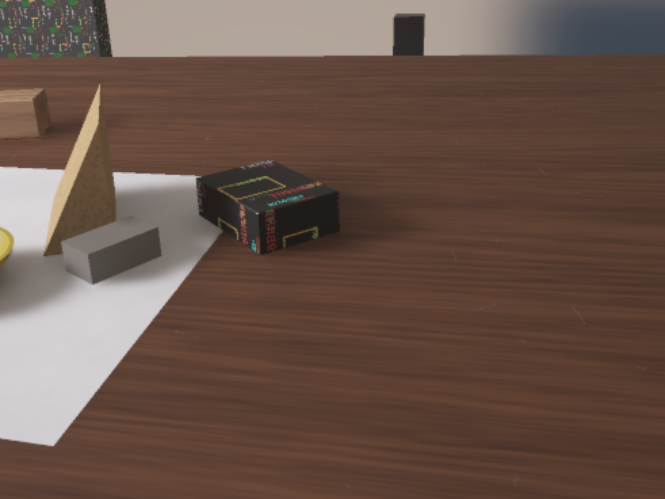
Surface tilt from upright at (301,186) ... 90 deg
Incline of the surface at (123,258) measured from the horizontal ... 90 deg
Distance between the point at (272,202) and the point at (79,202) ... 13 cm
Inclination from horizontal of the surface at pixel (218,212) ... 90 deg
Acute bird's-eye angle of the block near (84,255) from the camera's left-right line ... 49 deg
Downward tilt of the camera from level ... 25 deg
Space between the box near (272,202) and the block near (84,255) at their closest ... 5 cm
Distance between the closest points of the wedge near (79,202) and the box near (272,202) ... 6 cm
